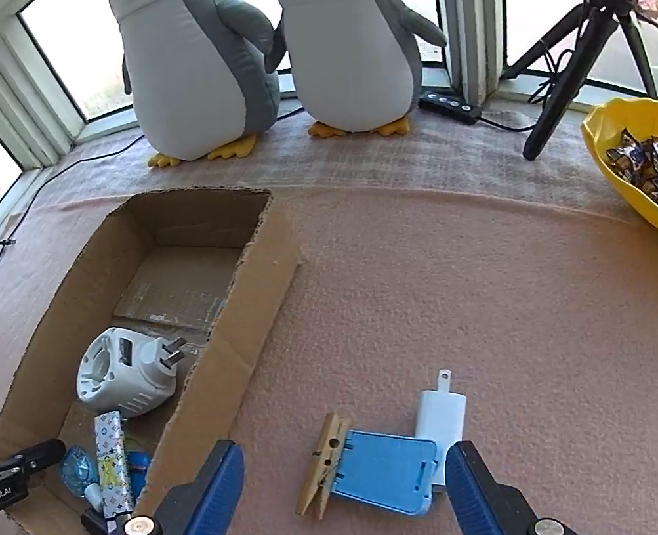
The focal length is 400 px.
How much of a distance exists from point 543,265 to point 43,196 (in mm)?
719

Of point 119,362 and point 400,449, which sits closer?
point 400,449

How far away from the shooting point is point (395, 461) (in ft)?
0.57

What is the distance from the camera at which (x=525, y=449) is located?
18.8cm

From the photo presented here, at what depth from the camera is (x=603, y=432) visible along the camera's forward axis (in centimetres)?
18.0

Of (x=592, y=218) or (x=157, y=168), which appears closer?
(x=592, y=218)

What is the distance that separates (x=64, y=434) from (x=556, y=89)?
0.50 m

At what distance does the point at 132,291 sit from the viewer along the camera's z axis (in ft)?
1.09

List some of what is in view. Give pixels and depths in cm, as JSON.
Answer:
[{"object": "yellow bowl", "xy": [636, 196], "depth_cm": 22.4}, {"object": "black tripod", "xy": [584, 39], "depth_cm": 25.0}, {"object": "wooden clothespin", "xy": [321, 465], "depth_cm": 19.4}, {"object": "blue card holder", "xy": [384, 472], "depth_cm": 17.4}, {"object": "white charger", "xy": [443, 416], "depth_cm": 18.0}, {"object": "cardboard box", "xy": [235, 360], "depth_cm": 23.1}]

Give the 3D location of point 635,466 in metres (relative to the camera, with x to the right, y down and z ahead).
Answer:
(0.177, 0.104, 0.162)

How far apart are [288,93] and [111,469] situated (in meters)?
0.45

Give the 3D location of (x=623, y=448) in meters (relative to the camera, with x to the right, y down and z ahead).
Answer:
(0.171, 0.095, 0.171)

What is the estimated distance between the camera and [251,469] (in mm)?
218

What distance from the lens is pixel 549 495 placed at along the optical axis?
0.17 meters

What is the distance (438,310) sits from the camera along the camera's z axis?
256mm

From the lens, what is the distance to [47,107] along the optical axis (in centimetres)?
57.7

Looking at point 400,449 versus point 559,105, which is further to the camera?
point 559,105

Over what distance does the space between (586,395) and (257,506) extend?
0.21 metres
